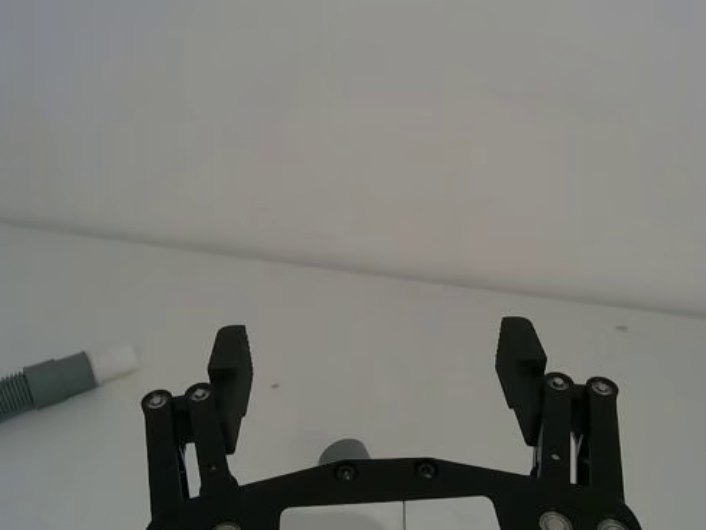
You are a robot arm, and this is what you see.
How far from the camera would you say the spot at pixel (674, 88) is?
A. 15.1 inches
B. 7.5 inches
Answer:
A
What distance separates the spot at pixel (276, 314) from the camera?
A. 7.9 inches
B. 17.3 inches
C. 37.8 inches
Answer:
B
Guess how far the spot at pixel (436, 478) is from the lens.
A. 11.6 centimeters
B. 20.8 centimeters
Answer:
A
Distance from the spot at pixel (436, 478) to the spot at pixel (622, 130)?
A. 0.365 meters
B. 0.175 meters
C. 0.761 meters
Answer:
A
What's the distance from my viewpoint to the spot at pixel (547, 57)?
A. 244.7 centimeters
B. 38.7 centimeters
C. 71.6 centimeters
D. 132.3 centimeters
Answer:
B
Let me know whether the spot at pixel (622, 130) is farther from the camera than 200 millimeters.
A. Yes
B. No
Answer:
A
